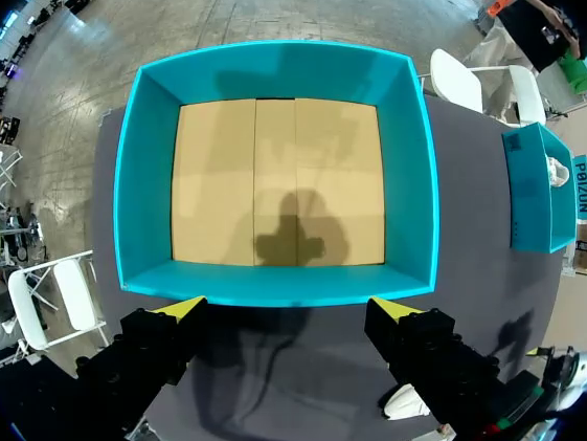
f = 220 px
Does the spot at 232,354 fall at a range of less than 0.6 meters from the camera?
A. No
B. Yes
B
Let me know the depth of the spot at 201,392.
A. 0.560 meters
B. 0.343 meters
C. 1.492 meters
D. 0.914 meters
B
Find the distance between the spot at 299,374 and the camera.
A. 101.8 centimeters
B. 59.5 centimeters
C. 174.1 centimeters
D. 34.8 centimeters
D
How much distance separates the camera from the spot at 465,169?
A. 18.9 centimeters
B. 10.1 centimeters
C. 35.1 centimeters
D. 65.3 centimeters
C
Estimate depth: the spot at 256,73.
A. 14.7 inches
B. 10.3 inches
B
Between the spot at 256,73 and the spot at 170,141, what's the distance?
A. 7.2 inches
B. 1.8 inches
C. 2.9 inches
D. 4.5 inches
A
